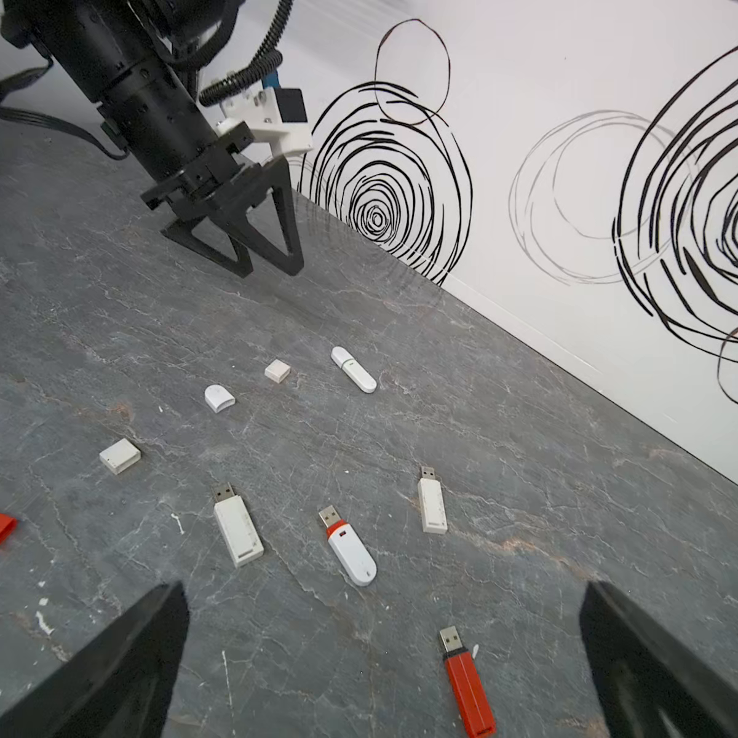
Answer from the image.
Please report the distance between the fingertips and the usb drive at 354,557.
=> 19.6 centimetres
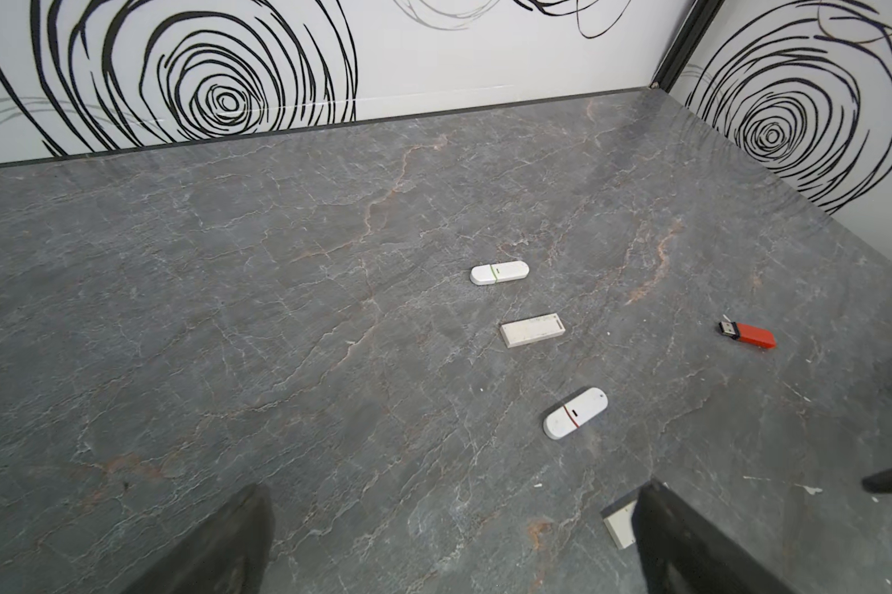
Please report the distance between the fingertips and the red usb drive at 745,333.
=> 40.0 centimetres
